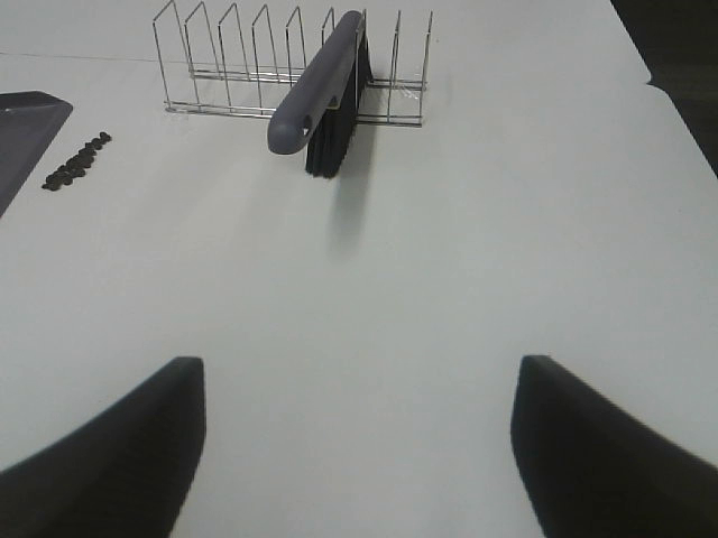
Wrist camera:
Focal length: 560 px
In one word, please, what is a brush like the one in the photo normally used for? Cleaning
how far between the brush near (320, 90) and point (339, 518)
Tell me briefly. Around 316 mm, point to point.
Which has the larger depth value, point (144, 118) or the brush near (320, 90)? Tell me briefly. Point (144, 118) is further away.
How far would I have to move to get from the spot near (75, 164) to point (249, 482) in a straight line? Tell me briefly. I'd say 390 mm.
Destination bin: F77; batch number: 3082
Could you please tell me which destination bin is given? Bin F77
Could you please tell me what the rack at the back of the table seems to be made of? It seems to be made of thin metal wire.
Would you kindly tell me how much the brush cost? I'm afraid the photo can't tell me how much the brush cost.
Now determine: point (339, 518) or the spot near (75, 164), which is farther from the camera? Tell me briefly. My answer is the spot near (75, 164).
